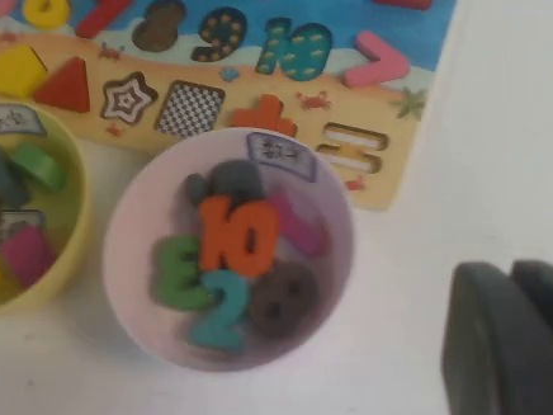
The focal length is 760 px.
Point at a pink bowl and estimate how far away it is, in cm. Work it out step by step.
Location: (155, 210)
Edge pixels: (104, 250), (353, 250)
Size in the image = 353 - 104 = 249 px
Actual size: about 12.0 cm
Depth = focal length * actual size / size in the image = 760 * 12.0 / 249 = 36.6 cm
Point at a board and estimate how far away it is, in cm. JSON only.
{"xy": [307, 34], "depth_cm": 44.5}
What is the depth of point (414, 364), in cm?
36.4
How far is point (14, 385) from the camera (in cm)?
40.0
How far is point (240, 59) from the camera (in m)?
0.448
